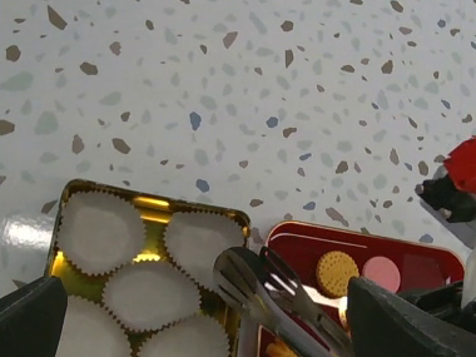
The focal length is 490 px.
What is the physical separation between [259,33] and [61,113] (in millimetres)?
253

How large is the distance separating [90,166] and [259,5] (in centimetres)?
29.1

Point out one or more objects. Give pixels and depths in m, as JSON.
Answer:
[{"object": "red tray", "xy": [427, 259], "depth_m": 0.548}]

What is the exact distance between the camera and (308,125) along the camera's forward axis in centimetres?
57.0

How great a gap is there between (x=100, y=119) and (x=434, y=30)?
0.468 meters

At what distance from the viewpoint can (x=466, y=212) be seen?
0.220 meters

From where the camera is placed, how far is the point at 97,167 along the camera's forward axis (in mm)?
483

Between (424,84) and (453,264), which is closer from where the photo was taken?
(453,264)

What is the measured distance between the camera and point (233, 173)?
522 millimetres

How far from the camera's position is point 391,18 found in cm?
66.4

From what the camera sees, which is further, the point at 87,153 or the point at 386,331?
the point at 87,153

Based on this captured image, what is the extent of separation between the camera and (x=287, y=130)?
0.559 meters

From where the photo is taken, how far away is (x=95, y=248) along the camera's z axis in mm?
430

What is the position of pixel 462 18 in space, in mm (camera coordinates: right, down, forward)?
(318, -227, 704)

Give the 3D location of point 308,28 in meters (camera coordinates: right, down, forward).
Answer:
(0.088, -0.186, 0.617)

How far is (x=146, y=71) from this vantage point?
1.749 ft

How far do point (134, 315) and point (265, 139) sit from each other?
240 millimetres

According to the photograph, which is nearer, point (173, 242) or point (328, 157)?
point (173, 242)
